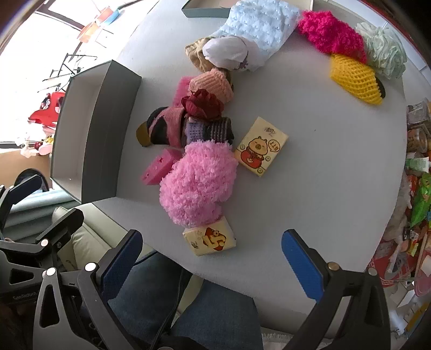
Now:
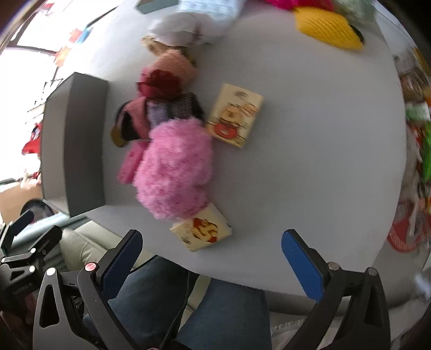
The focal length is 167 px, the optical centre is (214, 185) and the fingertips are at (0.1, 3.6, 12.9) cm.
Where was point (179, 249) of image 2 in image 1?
[185, 252]
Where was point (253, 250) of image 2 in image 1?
[252, 262]
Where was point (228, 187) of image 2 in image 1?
[241, 207]
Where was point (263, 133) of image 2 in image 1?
[281, 168]
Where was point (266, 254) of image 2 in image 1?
[262, 267]
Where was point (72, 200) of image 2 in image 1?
[85, 188]
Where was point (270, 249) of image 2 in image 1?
[266, 264]
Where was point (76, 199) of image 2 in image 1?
[90, 188]
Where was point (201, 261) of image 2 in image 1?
[204, 265]
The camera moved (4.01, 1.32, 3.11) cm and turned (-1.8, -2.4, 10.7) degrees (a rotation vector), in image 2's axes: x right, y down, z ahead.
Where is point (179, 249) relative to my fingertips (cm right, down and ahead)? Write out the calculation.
Same point in image 1: (185, 252)
Lens distortion: small
With the camera's turn undone = (185, 252) rotated by (1.8, 2.4, -10.7) degrees = (205, 249)
Disparity in x = 205 - 179 = 26 px
Pixels from centre = 205 - 214 = -9 px
Depth = (focal length · move right - pixels from centre · move ahead) / disparity = (167 · 4.01 - (-9) · 3.11) / 26 = (669.67 - (-27.99)) / 26 = 697.66 / 26 = 26.8 cm
Right of the camera ≈ -6.1 cm
Down from the camera ≈ 11.0 cm
Offset = (right, down, depth) - fingertips = (-6.1, 11.0, 26.8) - (0.1, 3.6, 12.9) = (-6.2, 7.4, 13.9) cm
Would closing now pinch that exact spot? no
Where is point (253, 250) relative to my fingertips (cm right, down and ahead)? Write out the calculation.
Same point in image 1: (252, 262)
Lens distortion: too large to triangulate
Estimated depth ≈ 24.2 cm
Right of the camera ≈ 6.2 cm
Down from the camera ≈ 10.2 cm
Offset = (right, down, depth) - fingertips = (6.2, 10.2, 24.2) - (0.1, 3.6, 12.9) = (6.1, 6.6, 11.3) cm
Would closing now pinch that exact spot? no
